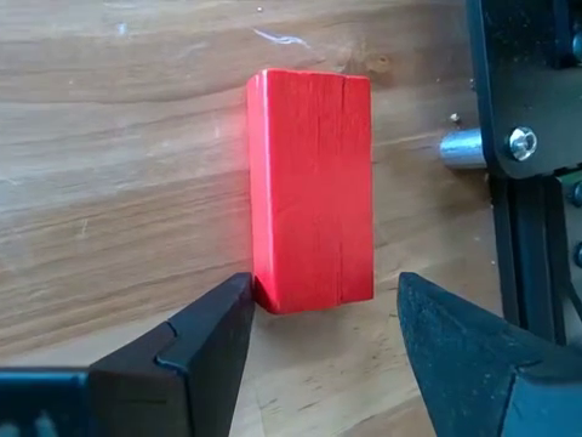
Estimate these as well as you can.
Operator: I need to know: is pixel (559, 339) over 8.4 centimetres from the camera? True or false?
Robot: True.
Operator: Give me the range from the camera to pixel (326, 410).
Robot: ~12.5 centimetres.
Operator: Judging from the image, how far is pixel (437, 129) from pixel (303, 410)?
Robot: ~10.4 centimetres.
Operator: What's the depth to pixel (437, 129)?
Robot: ~13.8 centimetres.
